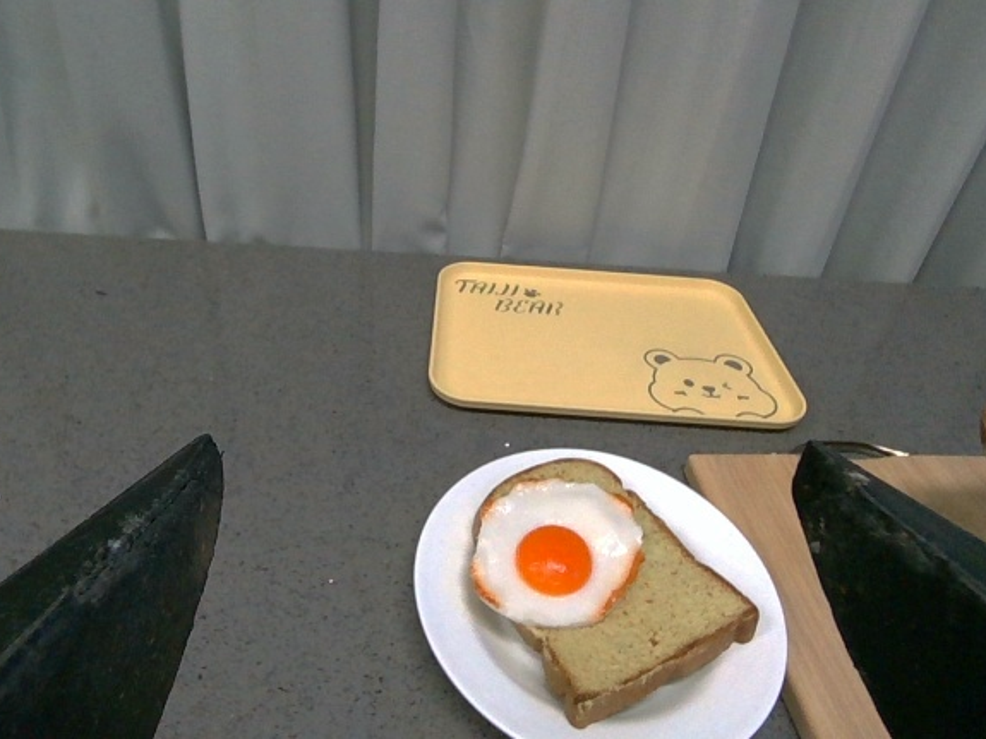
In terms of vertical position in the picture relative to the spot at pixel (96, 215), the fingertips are further down.
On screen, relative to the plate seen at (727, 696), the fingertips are higher.
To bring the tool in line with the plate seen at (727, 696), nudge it right.
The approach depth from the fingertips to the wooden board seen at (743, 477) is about 28.7cm.
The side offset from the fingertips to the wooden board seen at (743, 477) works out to 20.4cm to the right.
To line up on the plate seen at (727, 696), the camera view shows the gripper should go down.
